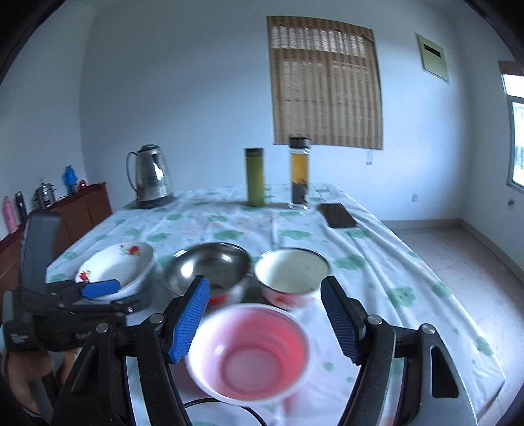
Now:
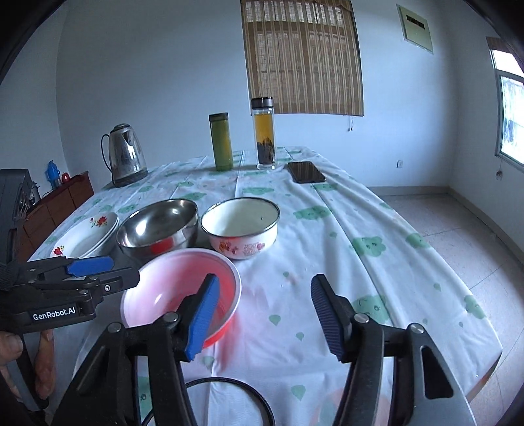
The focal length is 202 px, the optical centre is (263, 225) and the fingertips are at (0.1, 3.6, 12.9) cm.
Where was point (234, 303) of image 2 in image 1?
[307, 363]
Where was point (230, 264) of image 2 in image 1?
[297, 322]
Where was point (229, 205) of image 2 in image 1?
[280, 255]
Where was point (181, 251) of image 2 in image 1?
[243, 306]
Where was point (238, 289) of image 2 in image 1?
[308, 350]
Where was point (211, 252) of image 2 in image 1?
[275, 309]
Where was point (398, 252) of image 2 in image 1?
[425, 300]
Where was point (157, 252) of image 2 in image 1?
[214, 303]
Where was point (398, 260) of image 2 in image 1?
[425, 307]
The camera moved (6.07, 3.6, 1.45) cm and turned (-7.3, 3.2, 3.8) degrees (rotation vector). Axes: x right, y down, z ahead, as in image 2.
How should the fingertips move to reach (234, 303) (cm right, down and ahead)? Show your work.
Match in image 1: (307, 363)
Lens distortion: too large to triangulate
Depth by eye: about 14.6 cm
Right of the camera: about -2.2 cm
Down from the camera: about 6.0 cm
From the fingertips = (right, down, depth) - fingertips = (-2.2, 6.0, 14.6) - (0.1, 3.6, 12.9) = (-2.3, 2.4, 1.7) cm
If I closed now, would that point be between the fingertips? no
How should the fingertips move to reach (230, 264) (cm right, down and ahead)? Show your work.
Match in image 1: (297, 322)
Lens distortion: too large to triangulate
Depth by eye: about 18.3 cm
Right of the camera = (x - centre x) * depth / focal length = (230 - 263) * 18.3 / 202 = -3.0 cm
Down from the camera = (y - centre y) * depth / focal length = (264 - 225) * 18.3 / 202 = 3.5 cm
From the fingertips = (right, down, depth) - fingertips = (-3.0, 3.5, 18.3) - (0.1, 3.6, 12.9) = (-3.1, -0.1, 5.4) cm
If I closed now, would that point be between the fingertips? no
